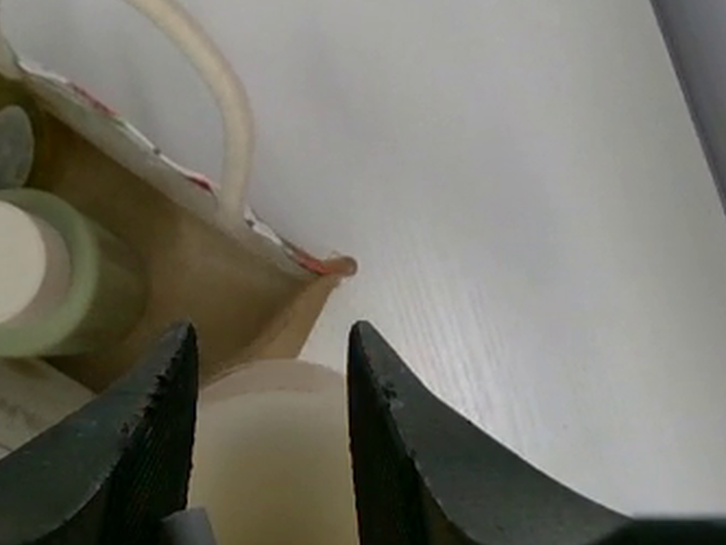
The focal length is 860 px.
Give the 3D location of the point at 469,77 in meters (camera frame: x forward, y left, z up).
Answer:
(0.491, -0.061, 0.112)

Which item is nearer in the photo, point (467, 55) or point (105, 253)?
point (105, 253)

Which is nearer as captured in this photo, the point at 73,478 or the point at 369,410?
the point at 73,478

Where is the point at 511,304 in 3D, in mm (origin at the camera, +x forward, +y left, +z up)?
(483, -81, -17)

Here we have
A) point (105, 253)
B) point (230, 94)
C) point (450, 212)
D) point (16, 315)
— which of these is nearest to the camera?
point (230, 94)

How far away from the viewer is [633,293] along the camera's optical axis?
1.606 ft

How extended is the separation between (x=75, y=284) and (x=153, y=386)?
0.248 m

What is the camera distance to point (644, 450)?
1.584ft

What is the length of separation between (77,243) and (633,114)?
323mm

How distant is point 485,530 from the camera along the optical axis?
0.067 m

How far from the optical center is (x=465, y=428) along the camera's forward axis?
0.098 metres

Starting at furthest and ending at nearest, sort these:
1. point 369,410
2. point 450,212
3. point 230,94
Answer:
point 450,212, point 230,94, point 369,410

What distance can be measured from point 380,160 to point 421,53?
0.068m

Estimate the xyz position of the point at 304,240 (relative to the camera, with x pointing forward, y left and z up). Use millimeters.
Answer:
(475, 33, 18)

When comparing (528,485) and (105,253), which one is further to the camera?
(105,253)

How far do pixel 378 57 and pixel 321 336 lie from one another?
0.532 ft

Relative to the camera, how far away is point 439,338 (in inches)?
18.79

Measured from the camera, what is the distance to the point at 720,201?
19.70 inches

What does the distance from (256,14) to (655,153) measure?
24.2cm

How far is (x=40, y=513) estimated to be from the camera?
0.069m

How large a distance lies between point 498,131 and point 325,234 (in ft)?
0.376

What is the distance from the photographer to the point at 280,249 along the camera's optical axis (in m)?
0.329

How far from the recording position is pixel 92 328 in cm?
36.8
